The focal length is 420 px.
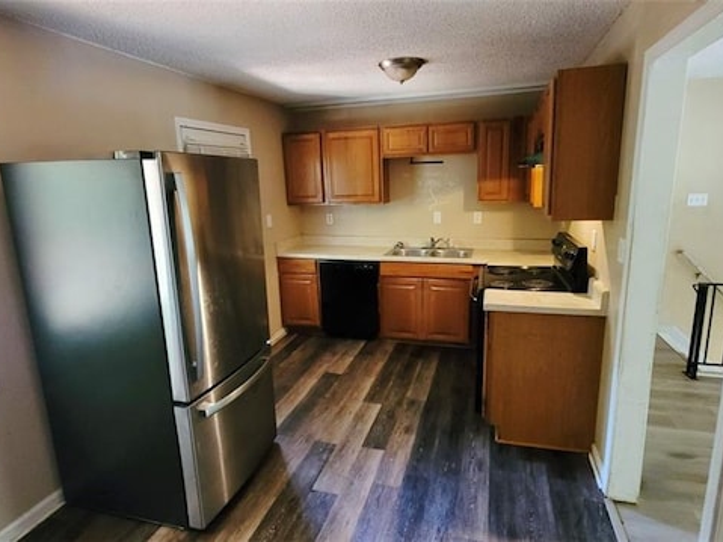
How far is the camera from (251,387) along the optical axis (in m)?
2.23

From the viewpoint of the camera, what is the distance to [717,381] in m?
3.16

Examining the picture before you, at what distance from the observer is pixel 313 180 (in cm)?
430

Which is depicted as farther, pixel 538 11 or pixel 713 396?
pixel 713 396

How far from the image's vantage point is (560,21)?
2087 millimetres

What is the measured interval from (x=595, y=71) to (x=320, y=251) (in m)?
2.94

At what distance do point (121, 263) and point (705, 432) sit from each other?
10.9 ft

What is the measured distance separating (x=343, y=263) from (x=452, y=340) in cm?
126

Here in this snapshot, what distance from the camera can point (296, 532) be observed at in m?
1.90

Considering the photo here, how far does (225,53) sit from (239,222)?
115 cm

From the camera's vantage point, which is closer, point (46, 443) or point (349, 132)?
point (46, 443)

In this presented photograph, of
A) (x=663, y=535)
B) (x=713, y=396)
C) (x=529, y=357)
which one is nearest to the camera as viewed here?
(x=663, y=535)

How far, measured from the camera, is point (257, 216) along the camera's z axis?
2252mm

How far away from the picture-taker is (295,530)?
1915 millimetres

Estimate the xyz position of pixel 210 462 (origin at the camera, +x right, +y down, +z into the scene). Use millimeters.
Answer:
(-697, 887, 1948)

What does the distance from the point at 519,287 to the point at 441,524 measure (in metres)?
1.44

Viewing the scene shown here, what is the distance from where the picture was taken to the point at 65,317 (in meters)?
1.88

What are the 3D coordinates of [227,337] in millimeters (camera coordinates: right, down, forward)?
(-640, 317, 2010)

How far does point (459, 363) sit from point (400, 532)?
191 cm

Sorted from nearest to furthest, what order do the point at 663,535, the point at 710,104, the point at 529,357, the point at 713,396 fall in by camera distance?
the point at 663,535, the point at 529,357, the point at 713,396, the point at 710,104

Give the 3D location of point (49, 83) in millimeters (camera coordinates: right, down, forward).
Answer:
(-1516, -909, 2059)

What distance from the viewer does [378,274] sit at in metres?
3.98

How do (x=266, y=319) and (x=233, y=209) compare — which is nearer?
(x=233, y=209)
